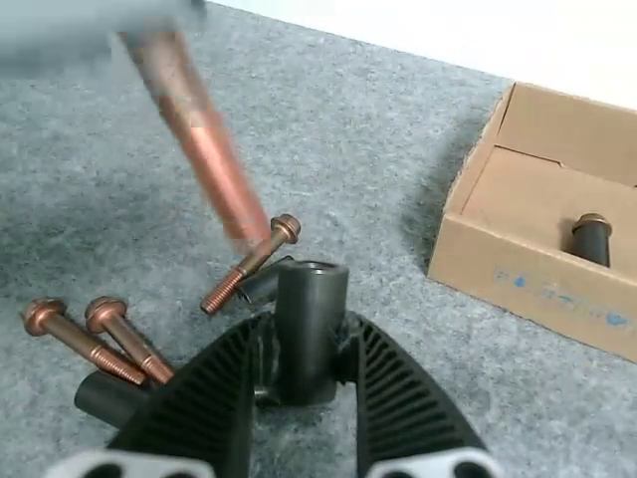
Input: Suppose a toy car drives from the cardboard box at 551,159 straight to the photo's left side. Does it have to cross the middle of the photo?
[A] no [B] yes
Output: B
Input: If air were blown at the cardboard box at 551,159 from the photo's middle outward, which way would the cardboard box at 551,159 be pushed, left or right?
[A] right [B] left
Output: A
